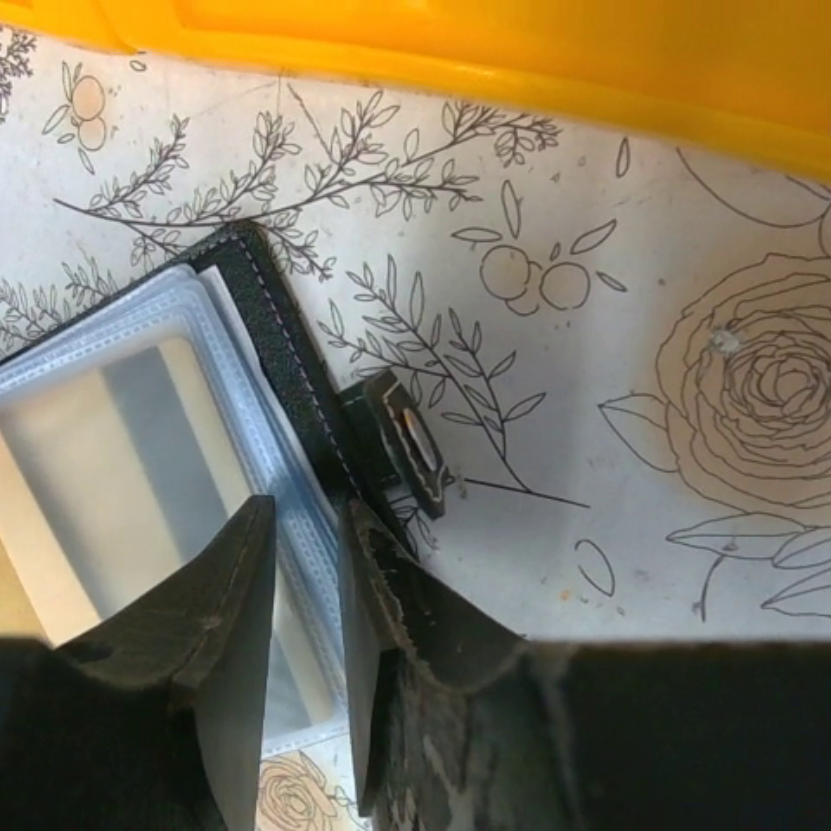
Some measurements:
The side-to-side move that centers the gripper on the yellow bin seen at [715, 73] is 4.5 centimetres right.
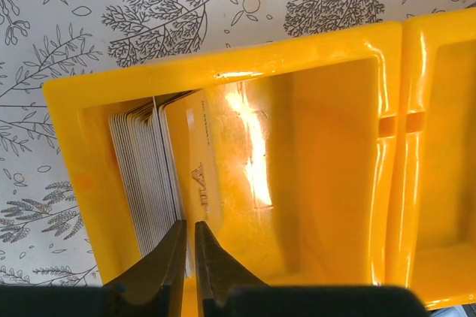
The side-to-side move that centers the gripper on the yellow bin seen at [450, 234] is 18.3 centimetres right.
